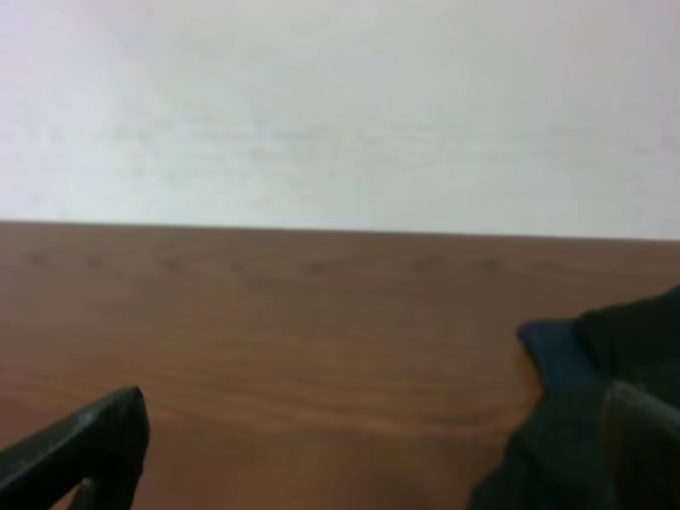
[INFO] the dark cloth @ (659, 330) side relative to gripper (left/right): right
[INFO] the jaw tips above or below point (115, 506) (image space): above
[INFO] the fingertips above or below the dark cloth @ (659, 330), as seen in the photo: below
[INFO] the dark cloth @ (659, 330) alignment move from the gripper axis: 0.248 m to the right; 0.153 m down
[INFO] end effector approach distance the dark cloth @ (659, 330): 0.260 m
